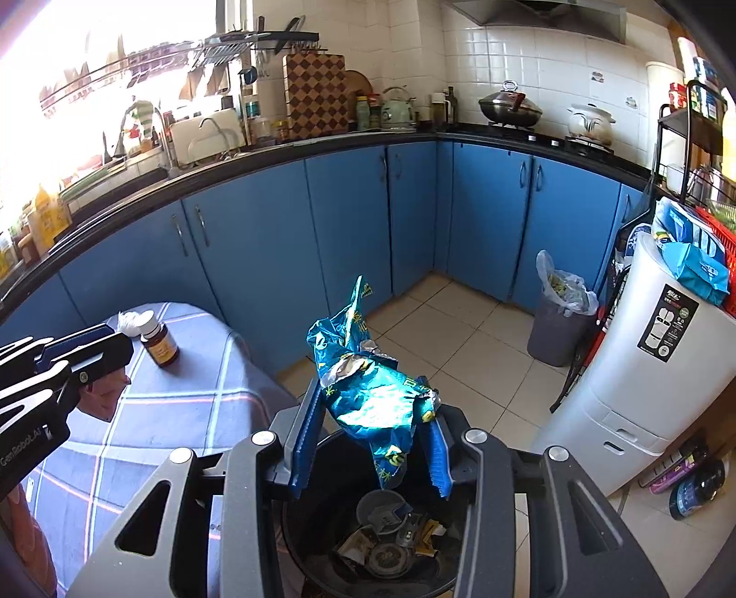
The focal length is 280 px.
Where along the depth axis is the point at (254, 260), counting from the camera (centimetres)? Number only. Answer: 76.4
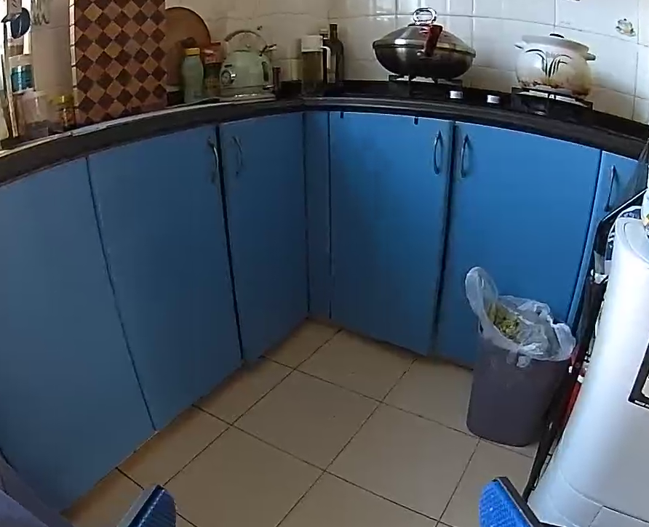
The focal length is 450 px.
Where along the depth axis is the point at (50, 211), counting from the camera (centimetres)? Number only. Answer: 70.9
